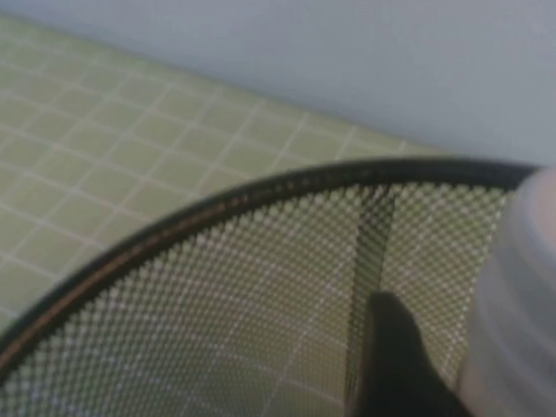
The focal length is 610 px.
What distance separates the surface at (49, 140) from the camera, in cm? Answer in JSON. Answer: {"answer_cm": 75.2}
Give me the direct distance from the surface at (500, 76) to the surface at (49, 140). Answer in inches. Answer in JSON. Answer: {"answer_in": 20.5}
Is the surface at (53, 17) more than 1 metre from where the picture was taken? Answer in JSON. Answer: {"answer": false}
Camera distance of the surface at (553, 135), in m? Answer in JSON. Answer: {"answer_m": 0.574}
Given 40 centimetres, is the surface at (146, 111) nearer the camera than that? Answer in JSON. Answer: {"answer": false}
